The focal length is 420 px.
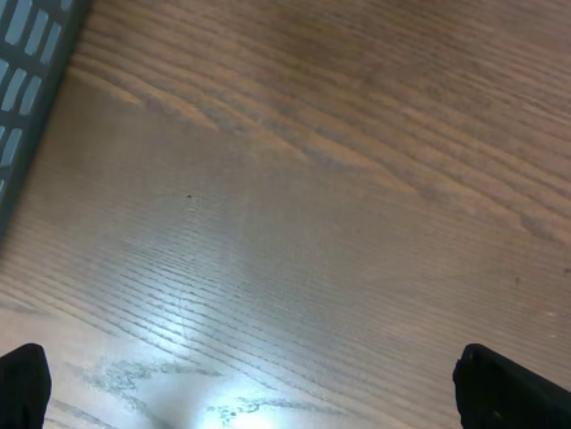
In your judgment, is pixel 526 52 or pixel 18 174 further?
pixel 526 52

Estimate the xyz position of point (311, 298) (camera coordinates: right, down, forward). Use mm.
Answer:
(19, 66, 332)

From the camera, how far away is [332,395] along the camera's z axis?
339mm

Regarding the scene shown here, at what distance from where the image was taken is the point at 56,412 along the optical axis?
12.93 inches

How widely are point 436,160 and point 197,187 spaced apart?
7.22 inches

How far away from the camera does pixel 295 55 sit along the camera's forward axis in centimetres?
31.9

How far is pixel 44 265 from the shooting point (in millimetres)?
319

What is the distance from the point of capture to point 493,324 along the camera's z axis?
0.34m

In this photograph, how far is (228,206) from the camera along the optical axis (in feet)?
1.06

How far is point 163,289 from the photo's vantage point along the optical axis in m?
0.33

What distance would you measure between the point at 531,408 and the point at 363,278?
261 millimetres

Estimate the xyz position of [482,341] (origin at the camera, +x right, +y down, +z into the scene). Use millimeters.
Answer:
(154, 100, 342)

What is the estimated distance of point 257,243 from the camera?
0.33 metres

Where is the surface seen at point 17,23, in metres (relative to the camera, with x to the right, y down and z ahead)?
(-0.143, -0.102, 0.213)

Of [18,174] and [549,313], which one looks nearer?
[18,174]

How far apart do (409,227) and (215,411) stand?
21.3 centimetres

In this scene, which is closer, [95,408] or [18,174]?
[18,174]

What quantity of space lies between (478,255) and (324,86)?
0.577ft

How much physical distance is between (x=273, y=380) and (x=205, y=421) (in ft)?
0.22

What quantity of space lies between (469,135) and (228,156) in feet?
0.60

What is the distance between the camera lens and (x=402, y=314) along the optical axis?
0.34 metres
